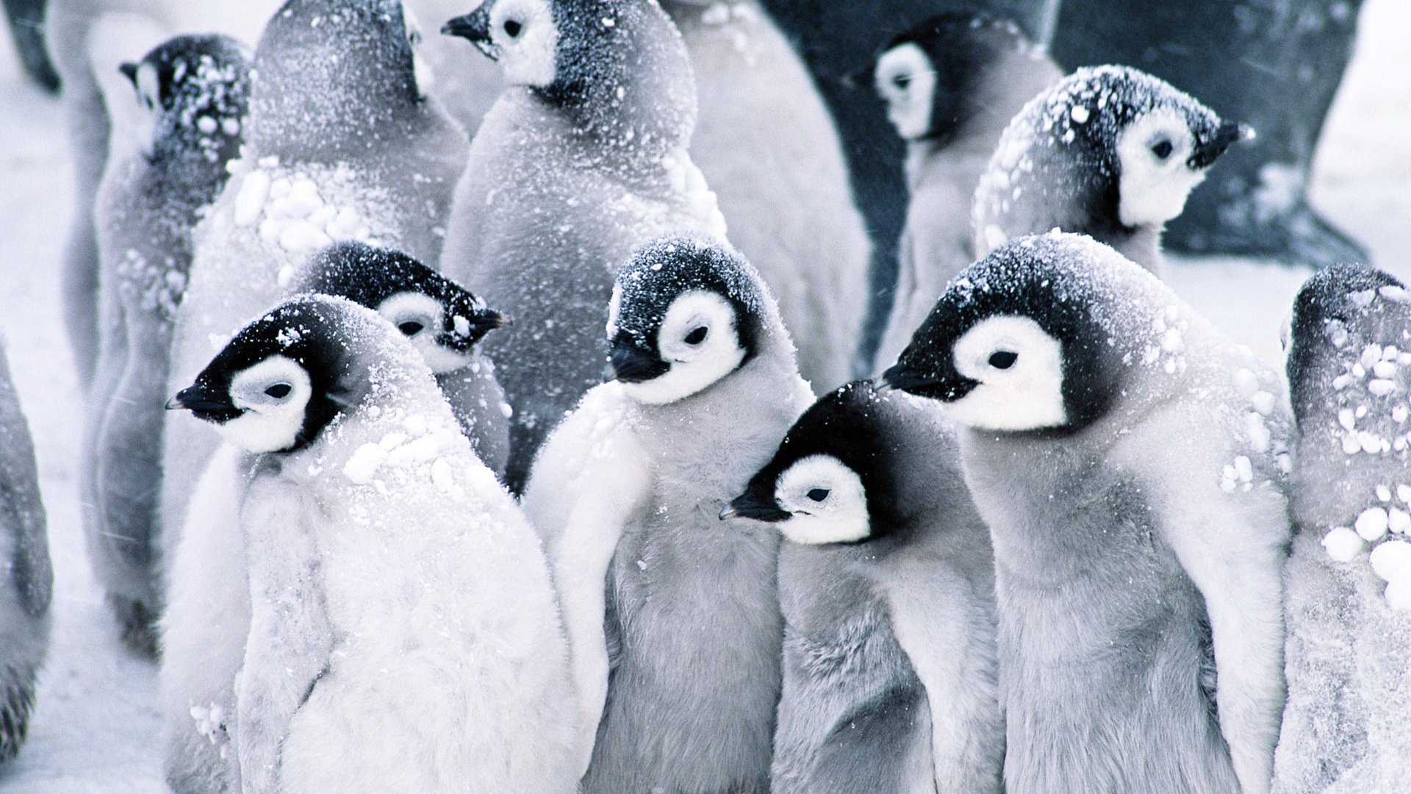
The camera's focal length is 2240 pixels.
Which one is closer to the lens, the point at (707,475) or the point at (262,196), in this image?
The point at (707,475).

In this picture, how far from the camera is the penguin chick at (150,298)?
Approximately 1.57 meters.

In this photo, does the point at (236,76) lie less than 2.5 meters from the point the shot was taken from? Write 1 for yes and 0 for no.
1

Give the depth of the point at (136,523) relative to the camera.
Approximately 1.57 meters.

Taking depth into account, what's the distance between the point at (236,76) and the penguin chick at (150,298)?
Approximately 0.18 meters.

